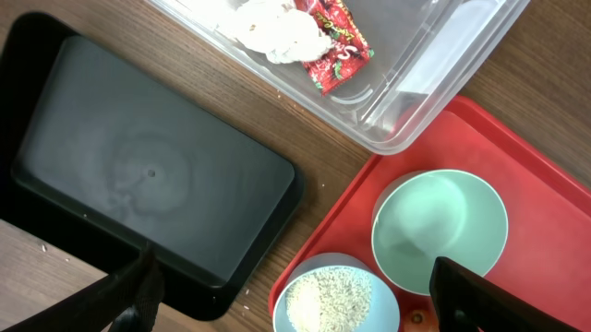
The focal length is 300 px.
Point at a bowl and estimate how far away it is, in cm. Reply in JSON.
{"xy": [440, 212], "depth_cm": 30.6}
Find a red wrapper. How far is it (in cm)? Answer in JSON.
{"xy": [339, 64], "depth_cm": 25.7}
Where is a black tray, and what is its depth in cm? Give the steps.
Position in the image: (130, 171)
Edge pixels: (71, 253), (170, 90)
Size in the image = sqrt((170 - 71)**2 + (253 - 90)**2) = 191 px
Physical size ~ 18.0 cm
Depth = focal length * physical size / size in the image = 300 * 18.0 / 191 = 28.3 cm
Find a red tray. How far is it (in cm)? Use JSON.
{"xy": [540, 271], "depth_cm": 32.2}
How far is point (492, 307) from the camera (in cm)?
6.6
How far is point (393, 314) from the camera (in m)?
0.29
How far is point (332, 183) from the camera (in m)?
0.30
